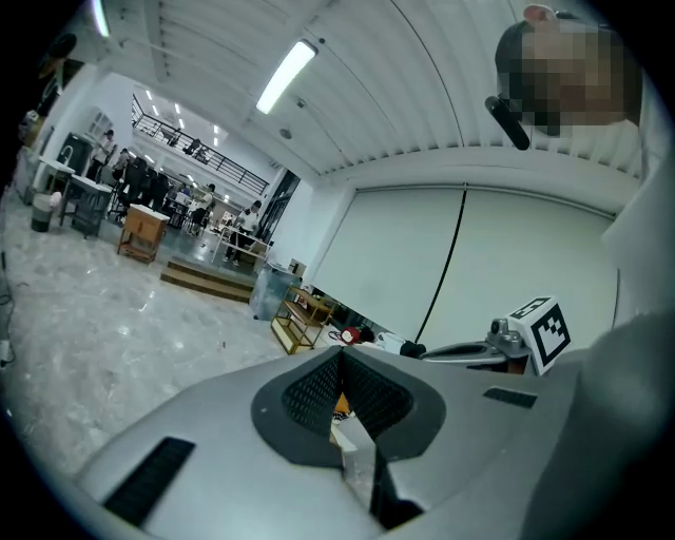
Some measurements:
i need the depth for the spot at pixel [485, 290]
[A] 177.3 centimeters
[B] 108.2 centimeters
B
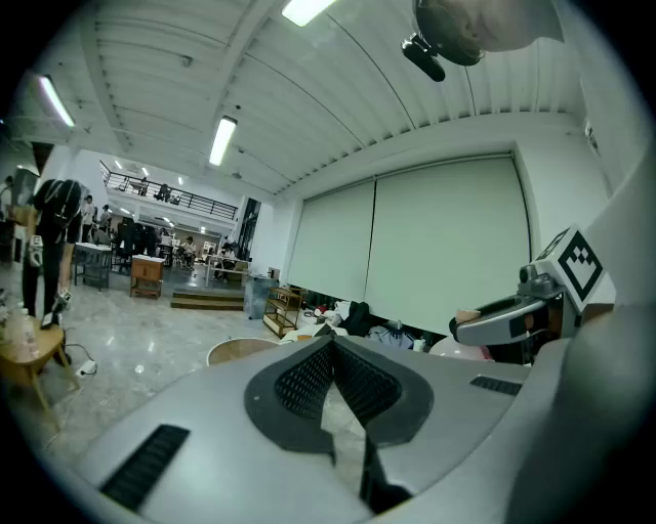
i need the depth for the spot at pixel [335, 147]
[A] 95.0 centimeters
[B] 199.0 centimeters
B
